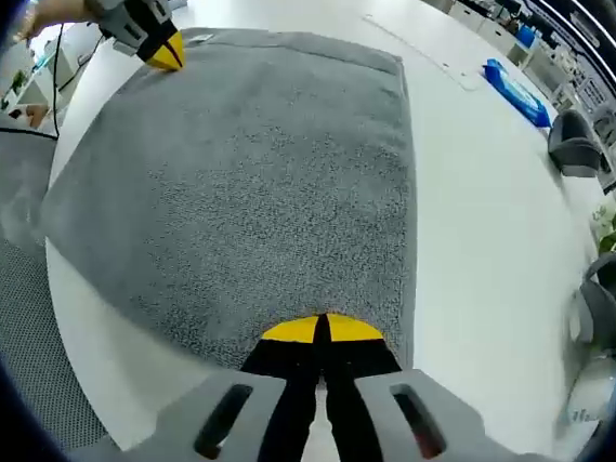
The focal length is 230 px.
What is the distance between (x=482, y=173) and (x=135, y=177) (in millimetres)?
308

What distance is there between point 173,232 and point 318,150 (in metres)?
0.113

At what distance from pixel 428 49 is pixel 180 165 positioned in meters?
0.414

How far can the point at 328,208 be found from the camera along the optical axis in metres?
0.141

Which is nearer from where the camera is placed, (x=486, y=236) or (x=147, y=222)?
(x=147, y=222)

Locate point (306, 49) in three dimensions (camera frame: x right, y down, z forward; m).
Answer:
(-0.003, -0.218, 0.213)

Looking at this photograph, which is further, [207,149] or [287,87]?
[287,87]

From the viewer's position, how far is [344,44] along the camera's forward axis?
0.740ft

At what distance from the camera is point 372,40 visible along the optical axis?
241 millimetres

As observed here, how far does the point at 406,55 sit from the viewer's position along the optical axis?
23.5cm

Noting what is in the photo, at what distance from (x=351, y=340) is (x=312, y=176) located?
0.337 ft

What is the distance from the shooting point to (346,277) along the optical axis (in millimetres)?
130

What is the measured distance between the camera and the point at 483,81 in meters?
0.250

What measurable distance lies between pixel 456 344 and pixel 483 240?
0.086m

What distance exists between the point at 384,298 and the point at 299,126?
5.39 inches

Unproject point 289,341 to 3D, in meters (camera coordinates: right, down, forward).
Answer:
(-0.008, 0.044, 0.084)

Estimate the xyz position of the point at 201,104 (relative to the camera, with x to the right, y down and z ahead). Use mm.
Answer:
(-97, -112, 168)

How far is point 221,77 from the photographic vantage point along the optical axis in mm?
183

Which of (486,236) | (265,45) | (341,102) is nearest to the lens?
(486,236)

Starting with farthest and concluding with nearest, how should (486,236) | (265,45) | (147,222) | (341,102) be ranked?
(265,45) → (341,102) → (486,236) → (147,222)

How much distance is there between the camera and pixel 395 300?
128 mm

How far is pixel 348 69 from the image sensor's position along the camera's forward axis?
20.1cm

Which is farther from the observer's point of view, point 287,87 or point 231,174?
point 287,87
